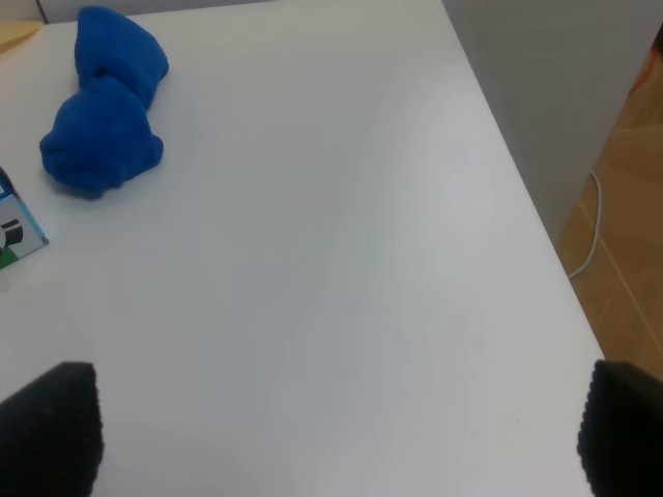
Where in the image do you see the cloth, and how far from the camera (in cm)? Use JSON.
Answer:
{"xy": [103, 114], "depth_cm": 46.1}

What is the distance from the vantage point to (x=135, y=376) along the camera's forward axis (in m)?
0.393

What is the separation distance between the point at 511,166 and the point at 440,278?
0.410 ft

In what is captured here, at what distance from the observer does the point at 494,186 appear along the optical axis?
48.5cm

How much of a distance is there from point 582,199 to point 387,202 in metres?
1.184

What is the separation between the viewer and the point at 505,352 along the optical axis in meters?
0.401

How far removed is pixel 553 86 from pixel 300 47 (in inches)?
19.05

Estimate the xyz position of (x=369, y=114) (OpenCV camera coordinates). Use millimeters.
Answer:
(34, -118, 536)

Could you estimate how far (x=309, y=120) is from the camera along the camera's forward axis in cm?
53.2

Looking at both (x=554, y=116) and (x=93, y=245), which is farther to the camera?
(x=554, y=116)

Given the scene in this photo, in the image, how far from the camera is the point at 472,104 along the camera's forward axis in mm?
542

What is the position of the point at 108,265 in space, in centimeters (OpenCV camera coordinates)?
(-15.6, 0.9, 44.3)

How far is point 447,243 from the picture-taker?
453mm

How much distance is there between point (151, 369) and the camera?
39.6cm

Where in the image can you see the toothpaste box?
[16, 233]

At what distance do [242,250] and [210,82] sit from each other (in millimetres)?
193

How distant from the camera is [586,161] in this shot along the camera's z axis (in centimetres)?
109.6

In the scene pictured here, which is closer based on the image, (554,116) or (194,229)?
(194,229)

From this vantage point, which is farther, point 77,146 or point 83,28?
point 83,28
